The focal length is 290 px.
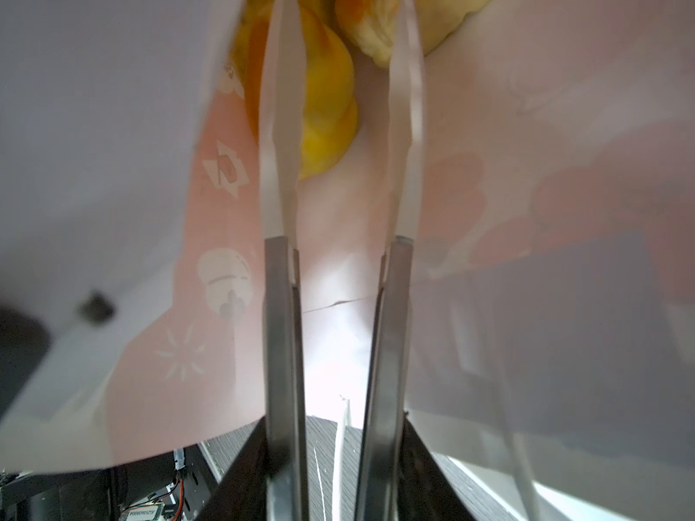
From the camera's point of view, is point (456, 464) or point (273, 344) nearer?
point (273, 344)

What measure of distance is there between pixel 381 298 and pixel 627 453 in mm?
126

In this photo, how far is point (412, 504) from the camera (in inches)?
2.92

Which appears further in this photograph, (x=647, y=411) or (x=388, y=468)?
(x=647, y=411)

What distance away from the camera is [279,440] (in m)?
0.08

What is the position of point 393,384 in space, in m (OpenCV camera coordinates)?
(0.013, 0.033, 0.084)

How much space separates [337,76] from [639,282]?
15.1cm

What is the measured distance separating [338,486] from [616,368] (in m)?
0.19

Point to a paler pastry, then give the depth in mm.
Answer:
(376, 40), 140 mm

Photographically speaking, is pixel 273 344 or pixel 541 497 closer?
pixel 273 344

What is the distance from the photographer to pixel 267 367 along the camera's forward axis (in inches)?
3.24

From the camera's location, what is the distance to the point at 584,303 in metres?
0.13

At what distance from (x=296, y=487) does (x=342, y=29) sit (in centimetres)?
17.7

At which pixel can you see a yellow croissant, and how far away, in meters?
(328, 103), 0.138 meters

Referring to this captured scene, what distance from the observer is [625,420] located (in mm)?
126

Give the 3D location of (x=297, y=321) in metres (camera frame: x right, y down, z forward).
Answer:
(-0.016, 0.018, 0.091)

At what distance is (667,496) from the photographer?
0.389 feet

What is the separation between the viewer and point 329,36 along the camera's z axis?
0.440 feet

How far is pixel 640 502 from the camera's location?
0.12m
